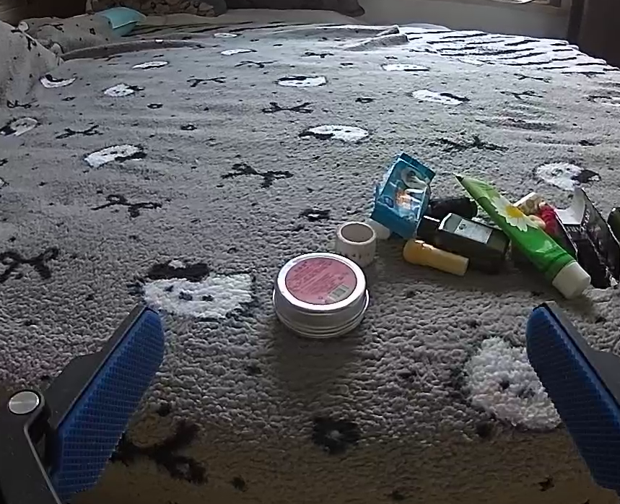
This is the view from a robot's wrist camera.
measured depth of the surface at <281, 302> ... 307 millimetres
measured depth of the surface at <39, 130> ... 647 millimetres
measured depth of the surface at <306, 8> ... 1561 millimetres
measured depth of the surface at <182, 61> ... 928 millimetres
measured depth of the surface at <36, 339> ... 301 millimetres
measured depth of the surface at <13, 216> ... 431 millimetres
